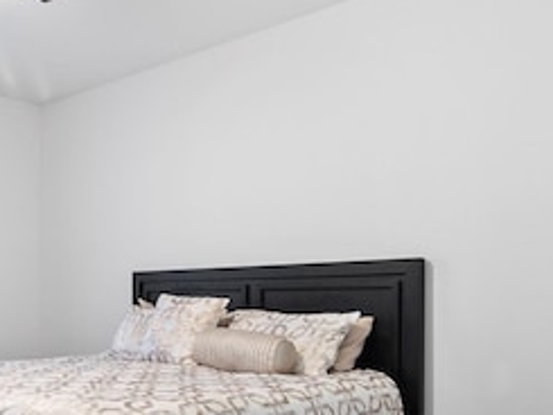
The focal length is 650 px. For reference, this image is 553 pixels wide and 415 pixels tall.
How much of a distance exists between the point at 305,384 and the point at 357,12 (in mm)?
1981

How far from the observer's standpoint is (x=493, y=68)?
10.7 feet

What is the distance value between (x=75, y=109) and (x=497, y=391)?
342cm

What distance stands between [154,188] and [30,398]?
2.49 m

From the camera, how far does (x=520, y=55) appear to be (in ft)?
10.5

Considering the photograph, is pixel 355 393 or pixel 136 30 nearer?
pixel 355 393

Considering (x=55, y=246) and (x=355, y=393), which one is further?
(x=55, y=246)

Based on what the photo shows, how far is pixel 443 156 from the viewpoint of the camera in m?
3.32

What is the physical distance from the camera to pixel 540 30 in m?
3.17

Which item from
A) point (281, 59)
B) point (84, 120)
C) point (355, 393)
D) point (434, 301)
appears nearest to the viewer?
point (355, 393)

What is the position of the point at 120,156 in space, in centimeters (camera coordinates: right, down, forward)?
(-110, -35, 454)

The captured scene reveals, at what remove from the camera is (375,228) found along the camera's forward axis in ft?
11.3

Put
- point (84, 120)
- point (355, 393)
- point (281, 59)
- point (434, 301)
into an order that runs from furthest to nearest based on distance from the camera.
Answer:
point (84, 120) → point (281, 59) → point (434, 301) → point (355, 393)

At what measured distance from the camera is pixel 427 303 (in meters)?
3.26

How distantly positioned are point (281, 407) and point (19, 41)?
2.76m

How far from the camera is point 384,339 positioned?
128 inches

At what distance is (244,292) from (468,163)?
1.28 meters

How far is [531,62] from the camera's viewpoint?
3.17 metres

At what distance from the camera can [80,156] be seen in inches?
188

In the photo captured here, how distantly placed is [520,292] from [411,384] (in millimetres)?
605

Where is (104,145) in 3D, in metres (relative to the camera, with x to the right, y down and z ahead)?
(-1.24, -0.45, 4.64)

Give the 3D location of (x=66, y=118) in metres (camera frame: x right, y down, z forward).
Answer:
(-1.60, -0.68, 4.90)

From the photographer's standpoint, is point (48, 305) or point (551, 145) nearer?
point (551, 145)
